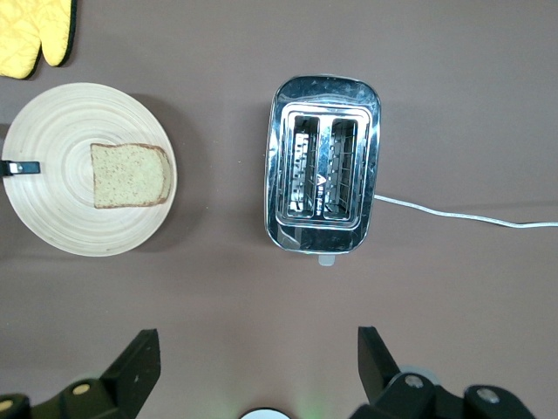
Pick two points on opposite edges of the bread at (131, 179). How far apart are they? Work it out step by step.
Actual size: about 11.7 cm
Opposite edges: (131, 143), (131, 206)
Size in pixels = 206 - 143 = 63 px
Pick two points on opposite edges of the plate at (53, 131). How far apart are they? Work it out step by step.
Actual size: about 31.7 cm
Opposite edges: (51, 244), (126, 94)
Size in pixels = sqrt((126 - 51)^2 + (244 - 94)^2) = 168 px
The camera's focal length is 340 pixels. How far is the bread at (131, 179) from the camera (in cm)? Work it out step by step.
Depth = focal length * actual size / size in pixels = 340 * 11.7 / 63 = 63.1 cm
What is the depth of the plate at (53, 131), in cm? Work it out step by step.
Depth = focal length * actual size / size in pixels = 340 * 31.7 / 168 = 64.2 cm
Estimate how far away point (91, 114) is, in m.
0.613
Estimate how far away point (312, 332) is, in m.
0.698
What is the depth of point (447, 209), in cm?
65.8
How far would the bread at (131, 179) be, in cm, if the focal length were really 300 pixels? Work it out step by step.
Depth = focal length * actual size / size in pixels = 300 * 11.7 / 63 = 55.7 cm
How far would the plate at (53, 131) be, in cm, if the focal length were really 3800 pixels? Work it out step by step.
Depth = focal length * actual size / size in pixels = 3800 * 31.7 / 168 = 717.0 cm
